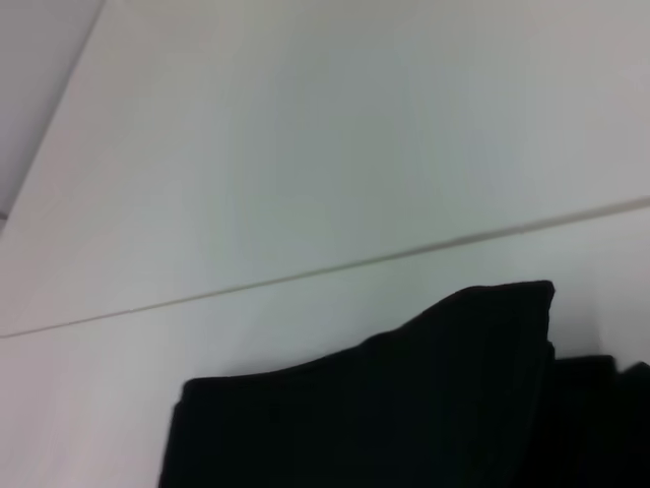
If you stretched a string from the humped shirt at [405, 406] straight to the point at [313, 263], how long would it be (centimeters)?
The distance from the humped shirt at [405, 406] to the point at [313, 263] is 14.0 centimetres.

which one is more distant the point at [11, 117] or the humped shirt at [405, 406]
Of the point at [11, 117] and the humped shirt at [405, 406], the camera is farther from the point at [11, 117].

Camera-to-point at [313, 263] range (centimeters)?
The range from the camera to the point at [313, 263] is 40.8 centimetres.

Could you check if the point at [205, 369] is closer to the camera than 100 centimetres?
yep

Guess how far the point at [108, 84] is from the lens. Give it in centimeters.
In camera coordinates, the point at [108, 84] has a depth of 79.6 centimetres.

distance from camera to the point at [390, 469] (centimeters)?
By my estimate, the point at [390, 469] is 28.2 centimetres from the camera.

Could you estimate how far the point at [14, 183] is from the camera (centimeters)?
Relative to the camera, the point at [14, 183] sits at a depth of 84.2 centimetres.

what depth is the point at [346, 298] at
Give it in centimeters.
The camera's distance to the point at [346, 298] comes out to 37.6 centimetres.

